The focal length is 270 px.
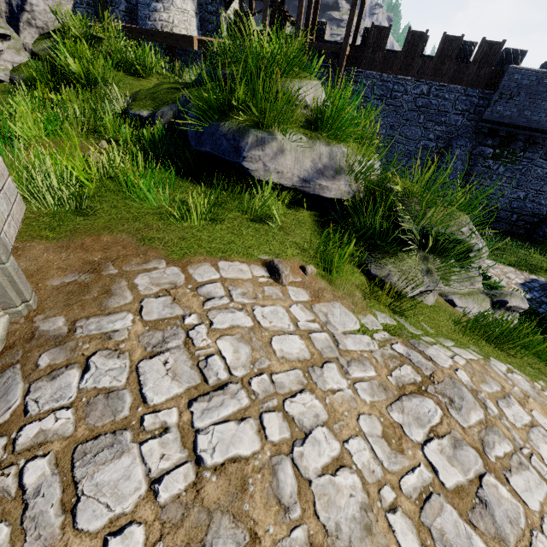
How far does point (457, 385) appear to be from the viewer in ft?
7.98

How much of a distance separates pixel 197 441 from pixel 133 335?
0.90 meters

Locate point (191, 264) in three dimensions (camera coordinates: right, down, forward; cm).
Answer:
(-82, -9, 272)

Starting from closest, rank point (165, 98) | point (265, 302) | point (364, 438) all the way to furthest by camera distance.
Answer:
point (364, 438)
point (265, 302)
point (165, 98)

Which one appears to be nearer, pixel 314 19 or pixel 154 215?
pixel 154 215

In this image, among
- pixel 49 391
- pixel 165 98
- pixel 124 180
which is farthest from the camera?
pixel 165 98

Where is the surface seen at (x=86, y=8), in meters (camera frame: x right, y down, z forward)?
(-11.89, -16.89, 17.41)

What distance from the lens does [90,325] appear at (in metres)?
2.03

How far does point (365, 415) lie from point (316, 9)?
82.0 ft

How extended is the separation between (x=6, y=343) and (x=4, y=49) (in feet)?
34.4

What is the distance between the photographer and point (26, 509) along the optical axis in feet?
4.09

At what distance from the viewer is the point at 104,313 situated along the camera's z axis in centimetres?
212

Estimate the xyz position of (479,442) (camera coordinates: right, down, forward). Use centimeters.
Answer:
(156, 129, 208)

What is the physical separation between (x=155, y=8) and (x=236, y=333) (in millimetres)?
21723

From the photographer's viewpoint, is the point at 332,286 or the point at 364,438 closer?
the point at 364,438

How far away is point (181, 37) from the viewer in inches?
547

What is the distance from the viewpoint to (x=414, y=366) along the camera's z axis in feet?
8.40

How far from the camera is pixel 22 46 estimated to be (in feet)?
26.1

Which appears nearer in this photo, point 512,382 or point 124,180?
point 512,382

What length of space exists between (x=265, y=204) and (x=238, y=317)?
2.02 m

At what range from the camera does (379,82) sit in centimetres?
1739

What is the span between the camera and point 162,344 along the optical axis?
199 centimetres

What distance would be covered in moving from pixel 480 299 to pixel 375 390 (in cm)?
456
